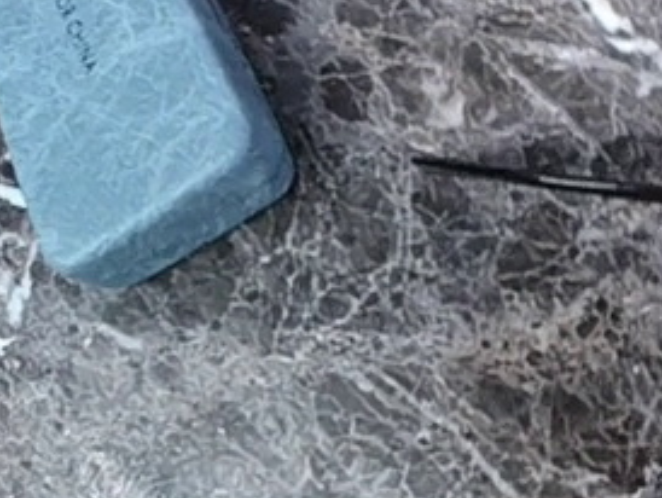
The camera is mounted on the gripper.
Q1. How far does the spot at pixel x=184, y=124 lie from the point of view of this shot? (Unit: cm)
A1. Roughly 19.2 cm

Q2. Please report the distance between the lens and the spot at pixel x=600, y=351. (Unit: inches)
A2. Roughly 7.1 in

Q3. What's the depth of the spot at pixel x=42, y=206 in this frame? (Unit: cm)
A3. Roughly 20.3 cm

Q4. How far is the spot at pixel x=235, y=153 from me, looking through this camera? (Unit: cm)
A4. Roughly 18.7 cm

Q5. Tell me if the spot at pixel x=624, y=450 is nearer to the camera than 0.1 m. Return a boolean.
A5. False

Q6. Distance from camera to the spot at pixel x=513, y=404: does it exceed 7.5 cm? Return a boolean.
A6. True

